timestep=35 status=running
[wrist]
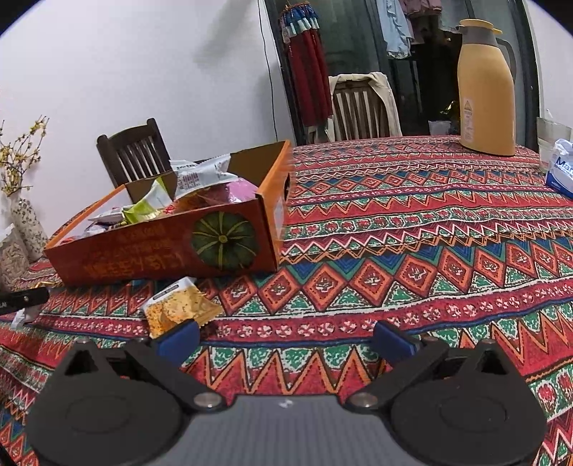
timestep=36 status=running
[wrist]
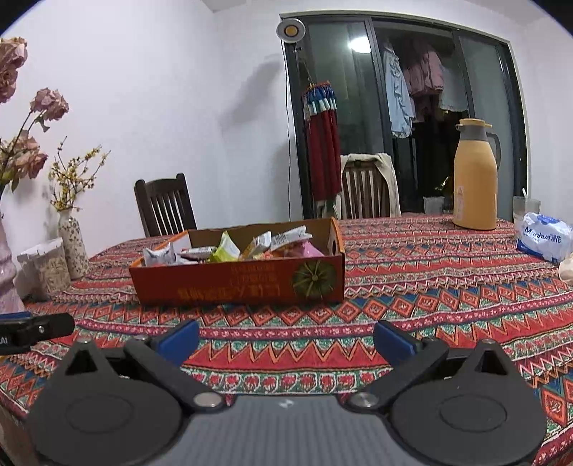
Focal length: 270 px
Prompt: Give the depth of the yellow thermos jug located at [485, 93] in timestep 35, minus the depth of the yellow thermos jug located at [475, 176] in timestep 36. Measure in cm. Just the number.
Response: -20.8

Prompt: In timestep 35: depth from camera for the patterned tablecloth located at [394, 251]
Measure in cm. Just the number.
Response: 21.5

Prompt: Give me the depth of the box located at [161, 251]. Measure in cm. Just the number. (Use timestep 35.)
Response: 21.9

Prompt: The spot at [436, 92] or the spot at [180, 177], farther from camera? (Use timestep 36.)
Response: spot at [436, 92]

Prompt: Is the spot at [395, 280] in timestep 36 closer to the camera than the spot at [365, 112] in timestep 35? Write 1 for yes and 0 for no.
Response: 1

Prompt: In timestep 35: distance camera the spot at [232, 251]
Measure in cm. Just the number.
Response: 21.2

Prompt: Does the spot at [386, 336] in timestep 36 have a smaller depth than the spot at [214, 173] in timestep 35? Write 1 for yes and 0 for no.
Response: 1

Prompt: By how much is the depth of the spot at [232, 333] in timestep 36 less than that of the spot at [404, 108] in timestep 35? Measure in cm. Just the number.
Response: 228.4

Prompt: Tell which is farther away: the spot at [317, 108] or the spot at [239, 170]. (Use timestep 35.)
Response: spot at [317, 108]

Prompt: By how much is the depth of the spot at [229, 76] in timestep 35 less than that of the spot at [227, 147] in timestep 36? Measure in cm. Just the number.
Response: 40.6

